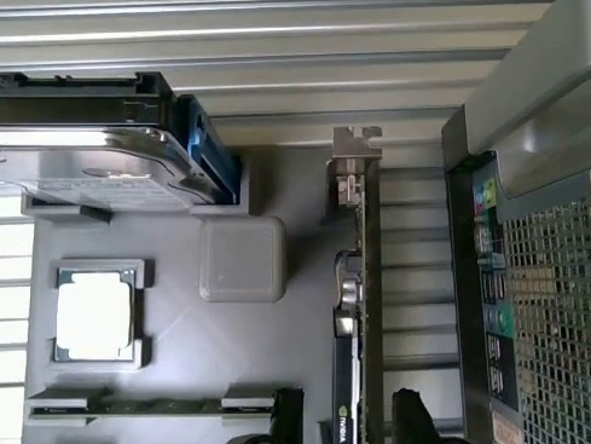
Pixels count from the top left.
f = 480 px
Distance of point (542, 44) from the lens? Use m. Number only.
0.171

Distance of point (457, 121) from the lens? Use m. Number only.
0.269

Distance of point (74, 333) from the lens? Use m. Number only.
0.280

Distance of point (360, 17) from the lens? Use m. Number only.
0.322

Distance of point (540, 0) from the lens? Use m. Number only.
0.319

